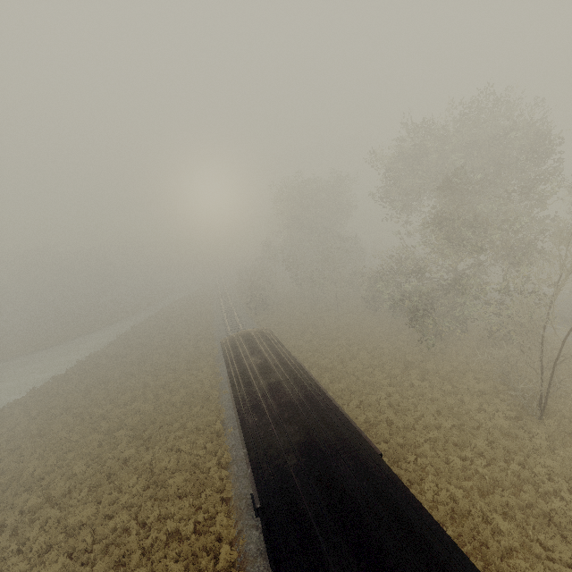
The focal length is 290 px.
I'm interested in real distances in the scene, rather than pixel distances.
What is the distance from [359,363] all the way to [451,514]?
12.5m

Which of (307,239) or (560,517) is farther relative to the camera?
(307,239)

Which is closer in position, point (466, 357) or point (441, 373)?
point (441, 373)

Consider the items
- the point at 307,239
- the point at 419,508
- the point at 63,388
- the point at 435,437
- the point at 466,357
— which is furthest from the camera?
the point at 307,239

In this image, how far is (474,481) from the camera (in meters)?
12.5

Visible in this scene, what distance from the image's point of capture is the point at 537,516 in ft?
35.2

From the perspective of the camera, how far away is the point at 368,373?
21953 millimetres

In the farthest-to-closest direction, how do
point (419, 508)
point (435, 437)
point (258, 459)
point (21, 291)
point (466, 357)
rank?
1. point (21, 291)
2. point (466, 357)
3. point (435, 437)
4. point (258, 459)
5. point (419, 508)

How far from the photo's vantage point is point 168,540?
12.3 meters

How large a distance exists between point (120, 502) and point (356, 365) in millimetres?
16918

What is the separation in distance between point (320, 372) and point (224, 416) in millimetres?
8092

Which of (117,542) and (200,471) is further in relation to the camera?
(200,471)

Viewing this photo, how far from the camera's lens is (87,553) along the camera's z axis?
12133 mm

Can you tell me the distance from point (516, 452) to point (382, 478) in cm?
1085

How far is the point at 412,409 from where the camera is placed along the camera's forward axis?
17.4 metres

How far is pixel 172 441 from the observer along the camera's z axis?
18.5m

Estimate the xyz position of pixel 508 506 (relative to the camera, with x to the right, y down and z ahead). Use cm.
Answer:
(879, 872, 1132)

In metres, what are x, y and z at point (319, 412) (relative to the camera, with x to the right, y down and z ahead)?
(1.18, 4.47, 10.10)

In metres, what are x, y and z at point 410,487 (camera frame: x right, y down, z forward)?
(5.57, 9.00, 12.77)

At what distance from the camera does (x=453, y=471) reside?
12.9 meters
